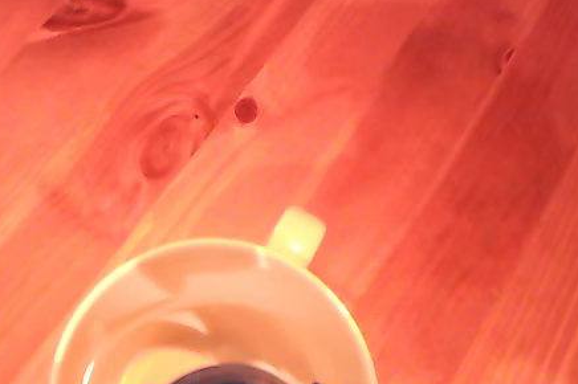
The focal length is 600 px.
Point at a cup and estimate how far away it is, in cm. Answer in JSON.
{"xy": [195, 303], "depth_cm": 18.5}
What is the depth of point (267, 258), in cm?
16.2
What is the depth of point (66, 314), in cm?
23.5
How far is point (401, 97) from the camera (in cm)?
27.8
